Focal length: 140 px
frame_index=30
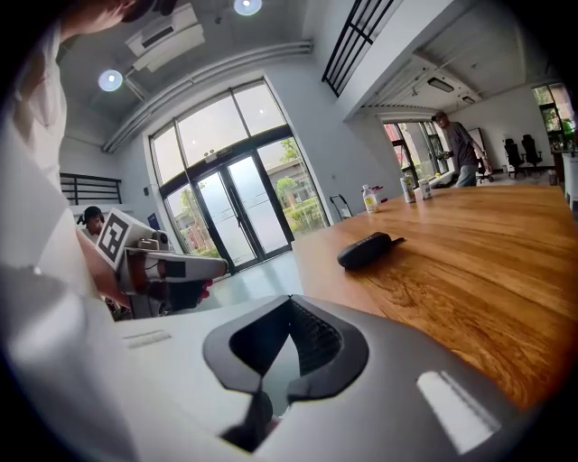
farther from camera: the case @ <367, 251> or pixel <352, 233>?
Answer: pixel <352, 233>
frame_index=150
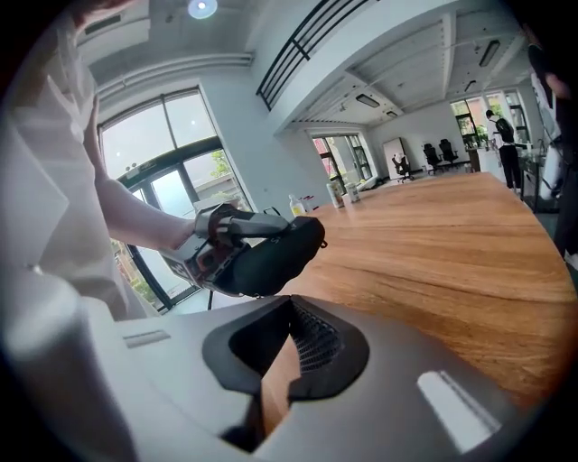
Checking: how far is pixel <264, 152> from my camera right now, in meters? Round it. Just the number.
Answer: 2.7
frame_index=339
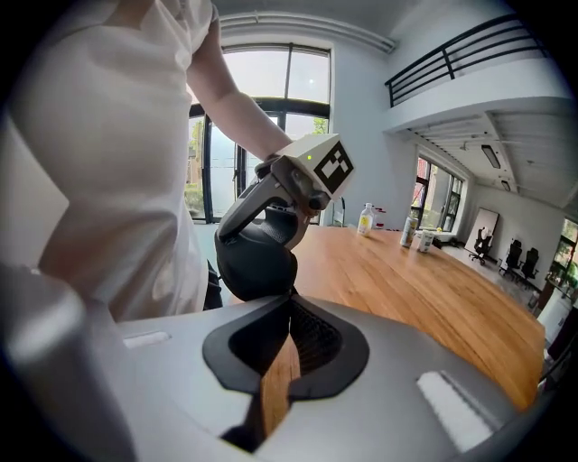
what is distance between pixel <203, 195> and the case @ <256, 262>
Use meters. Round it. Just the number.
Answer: 3.4
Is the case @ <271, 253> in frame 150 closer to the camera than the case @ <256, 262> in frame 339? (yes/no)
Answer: No.
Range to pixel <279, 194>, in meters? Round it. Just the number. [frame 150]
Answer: 2.9
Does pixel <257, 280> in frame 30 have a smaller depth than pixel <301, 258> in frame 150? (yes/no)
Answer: No.
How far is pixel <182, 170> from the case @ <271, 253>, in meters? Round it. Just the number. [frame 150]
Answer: 3.2
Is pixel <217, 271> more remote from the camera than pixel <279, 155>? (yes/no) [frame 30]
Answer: No.
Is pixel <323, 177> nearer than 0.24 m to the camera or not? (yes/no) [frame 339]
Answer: Yes.
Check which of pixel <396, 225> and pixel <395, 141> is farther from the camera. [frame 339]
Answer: pixel <396, 225>
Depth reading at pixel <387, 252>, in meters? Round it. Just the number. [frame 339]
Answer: 0.5
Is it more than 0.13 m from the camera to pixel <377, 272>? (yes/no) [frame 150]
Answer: Yes.
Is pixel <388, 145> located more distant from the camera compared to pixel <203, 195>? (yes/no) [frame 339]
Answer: No.
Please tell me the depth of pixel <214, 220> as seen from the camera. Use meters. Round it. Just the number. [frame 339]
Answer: 3.0
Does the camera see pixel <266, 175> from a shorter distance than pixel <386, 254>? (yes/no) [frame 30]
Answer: No.
